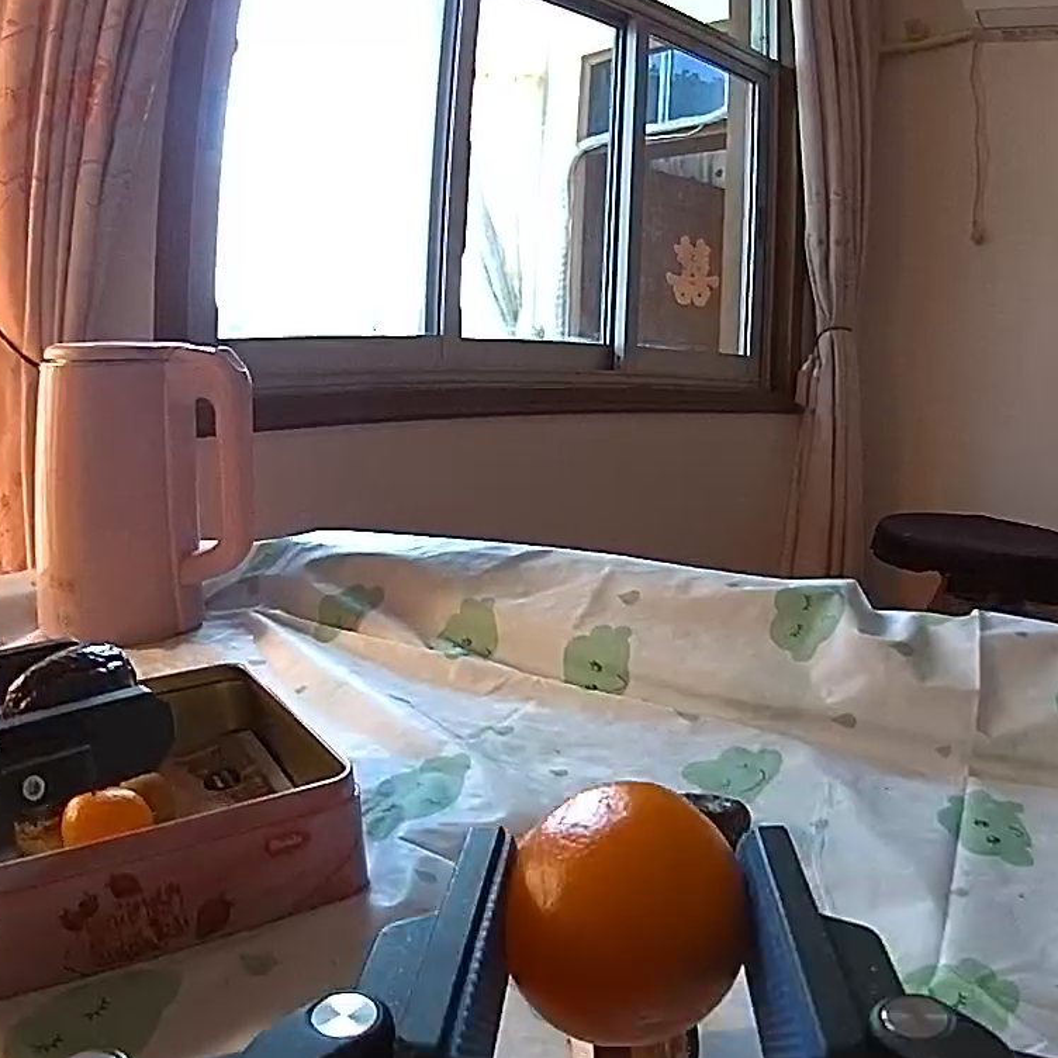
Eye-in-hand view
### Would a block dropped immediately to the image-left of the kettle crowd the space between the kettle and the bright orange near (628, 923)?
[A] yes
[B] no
[B] no

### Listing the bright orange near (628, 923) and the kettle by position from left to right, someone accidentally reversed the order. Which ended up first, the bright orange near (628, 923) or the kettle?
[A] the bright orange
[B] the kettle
[A] the bright orange

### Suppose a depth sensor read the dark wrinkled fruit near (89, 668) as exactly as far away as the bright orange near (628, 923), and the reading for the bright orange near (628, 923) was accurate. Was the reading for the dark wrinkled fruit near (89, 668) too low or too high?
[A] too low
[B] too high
[A] too low

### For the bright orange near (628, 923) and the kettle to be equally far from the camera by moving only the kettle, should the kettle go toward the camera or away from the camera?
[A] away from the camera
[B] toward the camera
[B] toward the camera

